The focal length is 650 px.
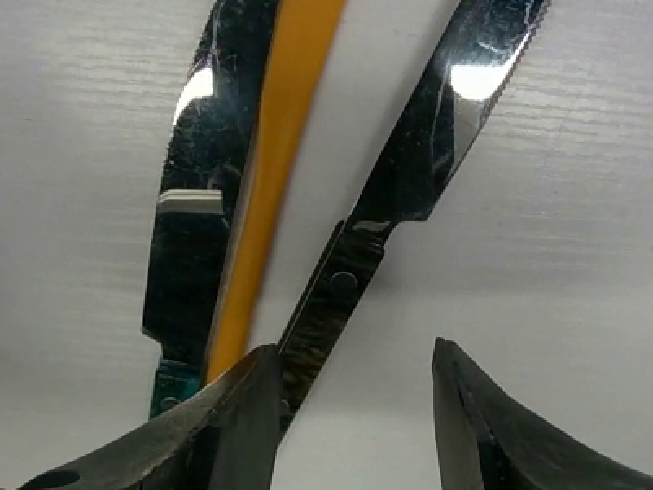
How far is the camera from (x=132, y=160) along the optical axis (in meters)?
0.151

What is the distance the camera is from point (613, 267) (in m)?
0.166

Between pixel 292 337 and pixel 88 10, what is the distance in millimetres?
91

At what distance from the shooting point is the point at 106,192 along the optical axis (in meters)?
0.156

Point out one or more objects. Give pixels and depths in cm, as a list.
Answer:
- orange knife [311, 56]: 13.5 cm

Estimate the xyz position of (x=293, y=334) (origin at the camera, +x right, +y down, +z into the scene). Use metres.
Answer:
(-0.009, 0.024, 0.174)

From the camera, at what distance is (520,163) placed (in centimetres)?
15.0

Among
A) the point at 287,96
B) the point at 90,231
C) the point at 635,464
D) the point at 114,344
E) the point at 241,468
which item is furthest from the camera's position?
the point at 635,464

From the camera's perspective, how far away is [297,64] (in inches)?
5.35

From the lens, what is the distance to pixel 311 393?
19.1cm

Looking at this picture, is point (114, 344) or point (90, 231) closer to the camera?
point (90, 231)

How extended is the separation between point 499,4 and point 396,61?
0.078ft

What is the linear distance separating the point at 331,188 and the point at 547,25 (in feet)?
0.195

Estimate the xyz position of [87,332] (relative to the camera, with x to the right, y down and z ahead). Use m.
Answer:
(-0.065, 0.024, 0.179)

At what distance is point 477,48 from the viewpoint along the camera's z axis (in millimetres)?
131

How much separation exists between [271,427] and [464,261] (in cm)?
6.5

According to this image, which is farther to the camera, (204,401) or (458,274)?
(458,274)

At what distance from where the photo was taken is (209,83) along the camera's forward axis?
0.140 metres
